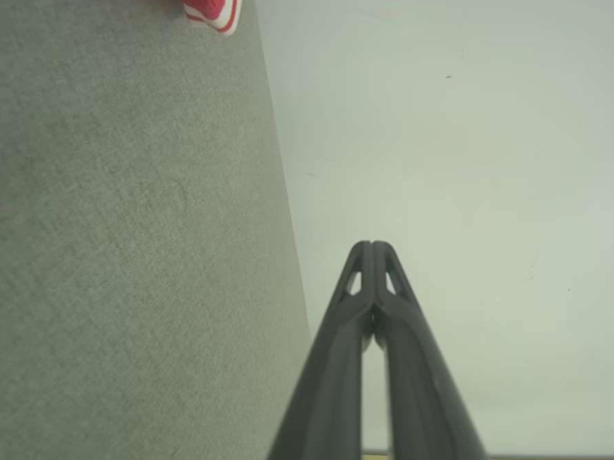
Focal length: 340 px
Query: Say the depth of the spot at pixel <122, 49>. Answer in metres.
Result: 0.173 metres
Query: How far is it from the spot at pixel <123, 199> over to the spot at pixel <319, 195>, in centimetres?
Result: 43.3 centimetres
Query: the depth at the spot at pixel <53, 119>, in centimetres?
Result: 14.3 centimetres
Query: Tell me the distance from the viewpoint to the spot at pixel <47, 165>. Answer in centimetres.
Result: 14.2 centimetres
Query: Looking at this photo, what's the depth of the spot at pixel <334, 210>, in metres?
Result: 0.600 metres
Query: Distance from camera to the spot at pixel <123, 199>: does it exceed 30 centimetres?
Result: no
